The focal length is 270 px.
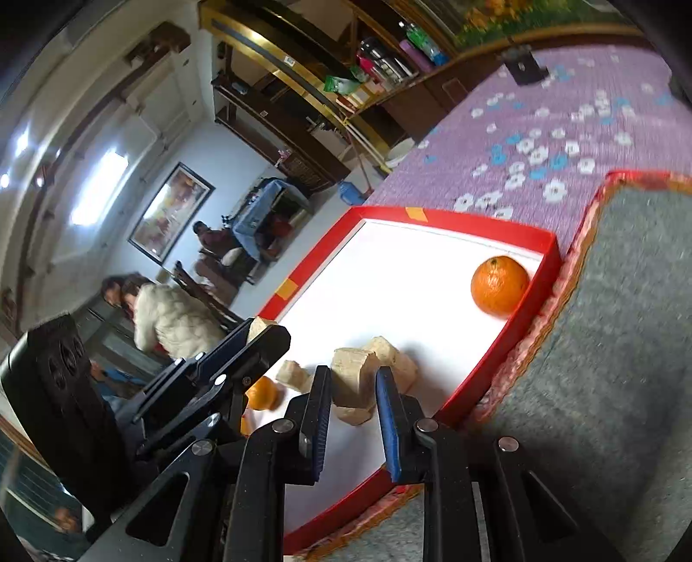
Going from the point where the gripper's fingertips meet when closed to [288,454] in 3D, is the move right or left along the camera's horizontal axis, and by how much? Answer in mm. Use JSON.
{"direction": "left", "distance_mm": 19}

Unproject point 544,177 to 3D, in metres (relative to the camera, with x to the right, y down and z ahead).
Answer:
(0.166, -0.110, 0.159)

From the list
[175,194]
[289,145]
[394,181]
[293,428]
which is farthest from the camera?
[175,194]

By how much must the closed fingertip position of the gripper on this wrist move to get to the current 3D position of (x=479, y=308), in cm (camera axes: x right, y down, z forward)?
(7.3, -3.6, 0.9)

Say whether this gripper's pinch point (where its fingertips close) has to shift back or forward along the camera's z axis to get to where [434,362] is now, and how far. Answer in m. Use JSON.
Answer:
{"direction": "forward", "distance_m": 0.024}

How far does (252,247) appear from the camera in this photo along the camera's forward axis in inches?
134.51

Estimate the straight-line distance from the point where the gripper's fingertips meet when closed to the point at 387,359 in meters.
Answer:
0.03

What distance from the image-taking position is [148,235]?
3.72 m

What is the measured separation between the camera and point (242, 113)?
10.827 ft

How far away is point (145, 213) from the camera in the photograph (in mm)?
3585

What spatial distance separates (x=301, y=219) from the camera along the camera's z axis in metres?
3.68

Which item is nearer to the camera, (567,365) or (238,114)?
(567,365)

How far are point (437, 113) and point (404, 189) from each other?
1297 mm

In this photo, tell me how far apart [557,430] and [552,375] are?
1.07 inches

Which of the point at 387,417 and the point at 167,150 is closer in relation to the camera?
the point at 387,417

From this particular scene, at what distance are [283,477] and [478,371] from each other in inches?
3.54

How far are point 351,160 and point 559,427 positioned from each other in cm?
425.9

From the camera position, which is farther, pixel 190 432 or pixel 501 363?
pixel 501 363

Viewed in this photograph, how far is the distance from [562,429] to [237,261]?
3981 mm

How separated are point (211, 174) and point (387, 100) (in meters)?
3.99

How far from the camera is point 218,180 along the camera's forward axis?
4040mm

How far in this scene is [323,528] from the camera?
0.11 m

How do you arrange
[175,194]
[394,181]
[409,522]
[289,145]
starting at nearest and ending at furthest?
[409,522], [394,181], [289,145], [175,194]

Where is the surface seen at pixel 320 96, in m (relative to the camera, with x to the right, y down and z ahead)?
(-0.221, -1.702, 1.646)

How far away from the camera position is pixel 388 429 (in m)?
0.08

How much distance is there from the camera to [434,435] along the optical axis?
72mm

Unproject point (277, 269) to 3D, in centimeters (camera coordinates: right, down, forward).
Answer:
(-87.1, -47.1, 321.4)
